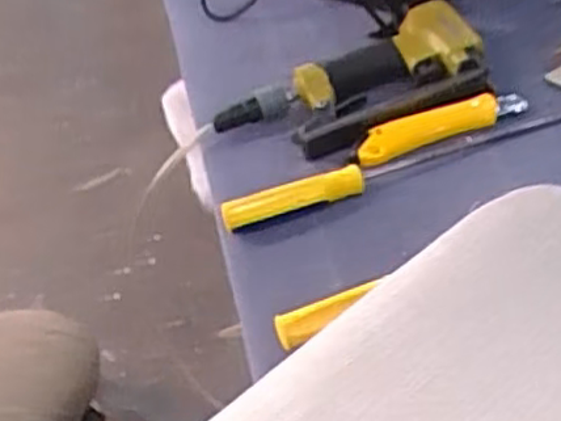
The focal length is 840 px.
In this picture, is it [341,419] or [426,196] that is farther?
[426,196]

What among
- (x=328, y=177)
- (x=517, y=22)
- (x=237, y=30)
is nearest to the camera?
(x=328, y=177)

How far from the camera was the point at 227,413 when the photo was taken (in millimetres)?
481

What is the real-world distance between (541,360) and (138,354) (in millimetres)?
1332

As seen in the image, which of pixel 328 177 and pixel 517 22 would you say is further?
pixel 517 22

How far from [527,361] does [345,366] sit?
0.10 m

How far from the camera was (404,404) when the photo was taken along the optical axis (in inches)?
17.89

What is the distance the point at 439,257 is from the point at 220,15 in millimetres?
532

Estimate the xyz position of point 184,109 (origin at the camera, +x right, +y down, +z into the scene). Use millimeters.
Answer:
(-120, -127, 1074)

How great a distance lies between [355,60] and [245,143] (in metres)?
0.14

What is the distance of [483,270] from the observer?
50.8 cm

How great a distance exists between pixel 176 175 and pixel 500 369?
134.2 centimetres

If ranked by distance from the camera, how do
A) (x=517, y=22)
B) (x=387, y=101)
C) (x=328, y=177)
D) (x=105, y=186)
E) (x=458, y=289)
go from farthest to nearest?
(x=105, y=186)
(x=517, y=22)
(x=387, y=101)
(x=328, y=177)
(x=458, y=289)

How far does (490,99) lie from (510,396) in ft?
1.21

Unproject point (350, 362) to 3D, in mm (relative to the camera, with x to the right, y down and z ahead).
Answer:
(40, 87, 482)

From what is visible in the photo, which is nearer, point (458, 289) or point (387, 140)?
point (458, 289)

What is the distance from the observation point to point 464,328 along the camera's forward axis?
1.575ft

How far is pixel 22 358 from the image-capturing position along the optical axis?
153.9 centimetres

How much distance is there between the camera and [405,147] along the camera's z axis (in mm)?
729

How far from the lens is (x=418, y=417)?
44.7 cm

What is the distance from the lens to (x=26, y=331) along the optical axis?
1536mm

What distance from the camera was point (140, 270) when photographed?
1892 millimetres

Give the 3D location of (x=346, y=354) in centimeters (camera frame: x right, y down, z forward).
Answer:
(3.9, 8.4, 49.0)
